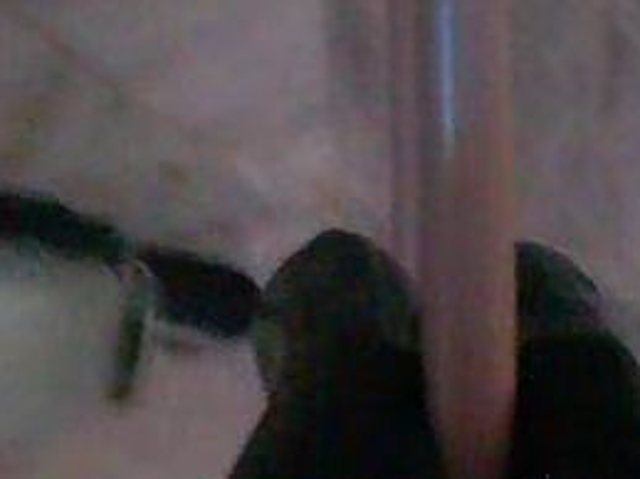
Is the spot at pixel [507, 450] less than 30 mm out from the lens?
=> No
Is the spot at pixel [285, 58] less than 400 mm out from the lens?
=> No
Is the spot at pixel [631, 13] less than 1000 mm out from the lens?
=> Yes
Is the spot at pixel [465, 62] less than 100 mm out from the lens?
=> Yes
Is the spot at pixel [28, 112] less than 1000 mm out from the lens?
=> Yes
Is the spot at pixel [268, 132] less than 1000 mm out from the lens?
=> Yes
